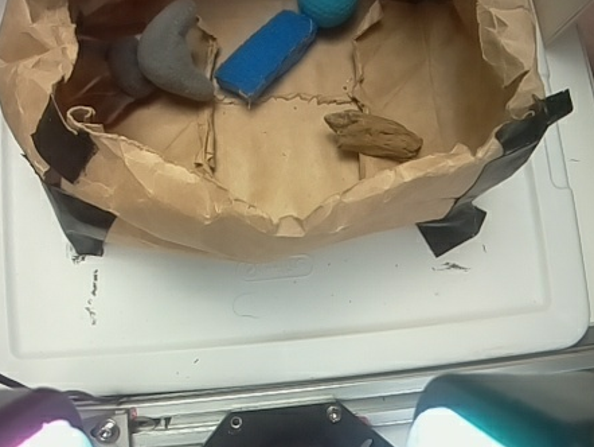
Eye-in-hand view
<question>Find out if the chip located at (x=374, y=135) is farther than 600 millimetres from the camera</question>
<answer>Nope</answer>
<question>depth of the spot at pixel (x=71, y=175)
(in millimeters) Just the number.</question>
<answer>190</answer>
<question>distance the spot at pixel (x=436, y=272) and the chip located at (x=374, y=135)
(in millimeters) Just the number.</question>
<answer>103</answer>
<question>What's the spatial distance between the spot at pixel (x=367, y=354) and the spot at pixel (x=270, y=148) (millimeters)? Just the number.</question>
<answer>153</answer>
<question>At what distance from the camera does the spot at pixel (x=290, y=115) appear (millimeters)? Just the number.</question>
<answer>307</answer>
<question>What depth would a depth sensor at the camera report for the spot at pixel (x=347, y=4) (millimeters)? Just the number.</question>
<answer>303</answer>
<question>Let me know the depth of the spot at pixel (x=270, y=148). (in millimeters) Just the number.</question>
<answer>301</answer>
